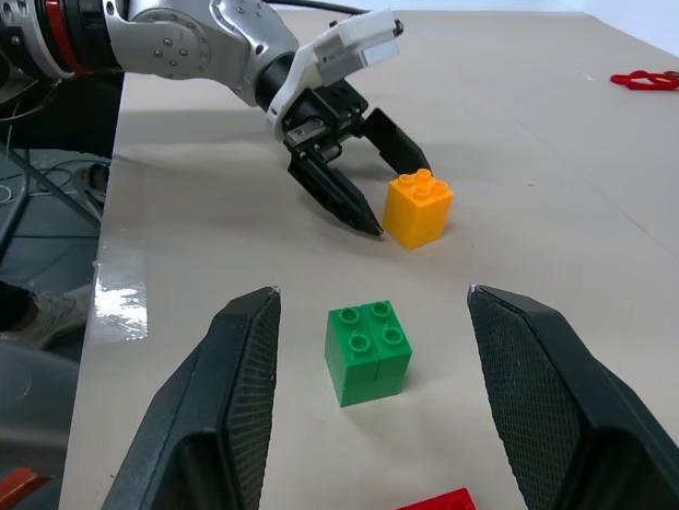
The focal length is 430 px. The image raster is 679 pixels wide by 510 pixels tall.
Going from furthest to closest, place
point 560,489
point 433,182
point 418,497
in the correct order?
point 433,182
point 418,497
point 560,489

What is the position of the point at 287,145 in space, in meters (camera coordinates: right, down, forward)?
(-0.034, -0.071, 0.280)

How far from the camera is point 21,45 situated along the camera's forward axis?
25.7 centimetres

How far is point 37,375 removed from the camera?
0.35 meters

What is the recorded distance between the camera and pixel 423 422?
199 mm

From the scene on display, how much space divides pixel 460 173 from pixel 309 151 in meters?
0.14

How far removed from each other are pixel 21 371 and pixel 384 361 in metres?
0.32

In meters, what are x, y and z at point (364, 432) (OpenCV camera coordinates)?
(0.011, 0.080, 0.195)

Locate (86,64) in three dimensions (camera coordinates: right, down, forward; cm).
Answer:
(-16.1, -12.2, 27.1)

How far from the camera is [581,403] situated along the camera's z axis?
0.203ft

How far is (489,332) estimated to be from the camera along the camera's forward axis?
0.310 feet

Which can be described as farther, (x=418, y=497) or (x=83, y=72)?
(x=83, y=72)

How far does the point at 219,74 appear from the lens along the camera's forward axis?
28.9 cm

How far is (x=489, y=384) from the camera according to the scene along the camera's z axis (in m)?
0.10

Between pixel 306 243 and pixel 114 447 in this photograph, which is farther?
pixel 306 243

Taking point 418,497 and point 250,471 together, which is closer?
point 250,471

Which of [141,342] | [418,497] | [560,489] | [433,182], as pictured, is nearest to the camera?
[560,489]

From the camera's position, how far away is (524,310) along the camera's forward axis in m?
0.08

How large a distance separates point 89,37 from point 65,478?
0.24 metres

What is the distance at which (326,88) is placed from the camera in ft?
0.93

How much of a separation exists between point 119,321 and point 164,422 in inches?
7.64

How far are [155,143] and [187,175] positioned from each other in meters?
0.06

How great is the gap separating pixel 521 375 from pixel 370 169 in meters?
0.29
